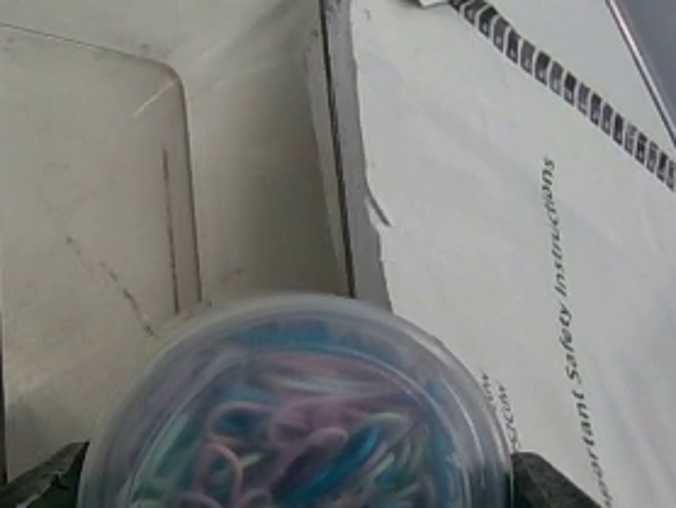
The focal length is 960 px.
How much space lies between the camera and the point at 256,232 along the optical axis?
0.260 m

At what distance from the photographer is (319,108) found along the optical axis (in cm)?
21.2

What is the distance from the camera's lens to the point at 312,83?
0.215 meters

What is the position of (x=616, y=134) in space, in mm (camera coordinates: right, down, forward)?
(104, -44, 365)

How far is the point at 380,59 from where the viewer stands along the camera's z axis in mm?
227

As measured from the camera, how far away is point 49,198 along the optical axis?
229 mm

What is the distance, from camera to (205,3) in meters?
0.232

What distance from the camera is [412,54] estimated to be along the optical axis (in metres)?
0.246

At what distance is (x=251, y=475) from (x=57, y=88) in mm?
146

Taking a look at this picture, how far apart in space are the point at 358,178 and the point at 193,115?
7.9cm

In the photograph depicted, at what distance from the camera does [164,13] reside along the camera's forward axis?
0.236 metres

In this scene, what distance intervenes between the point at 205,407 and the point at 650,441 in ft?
0.835

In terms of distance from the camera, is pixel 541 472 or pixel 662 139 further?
pixel 662 139

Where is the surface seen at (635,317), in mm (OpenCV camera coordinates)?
(110, 24, 353)

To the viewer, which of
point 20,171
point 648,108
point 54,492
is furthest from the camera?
point 648,108

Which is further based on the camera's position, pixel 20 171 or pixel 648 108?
pixel 648 108

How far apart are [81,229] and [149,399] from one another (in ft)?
0.373
